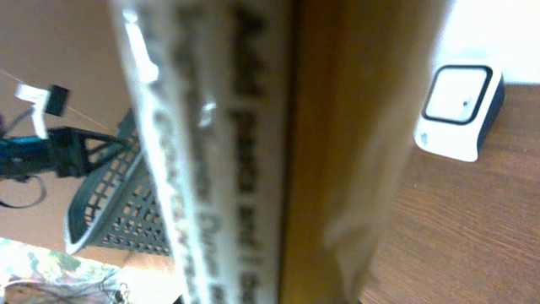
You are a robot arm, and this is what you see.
Give me the range from the camera to the spot at 440,252. Answer in cm.
37.3 cm.

How far away does the spot at 70,190 sit from the point where this was shot? Answer in cm.
79.9 cm.

Give me the direct distance from the spot at 51,111 to the spot at 392,258. Answer in cm.
54.4 cm.

Measure the spot at 474,162 to the spot at 440,252, straight line. Answer in cm.
14.3 cm.

The spot at 51,111 is how far from the camera? Answer in cm.
38.7 cm.

i need the depth for the spot at 474,162
Answer in cm.
40.0 cm.

What depth would a depth sensor at the camera report for the spot at 392,258? Answer in cm.
40.9 cm.

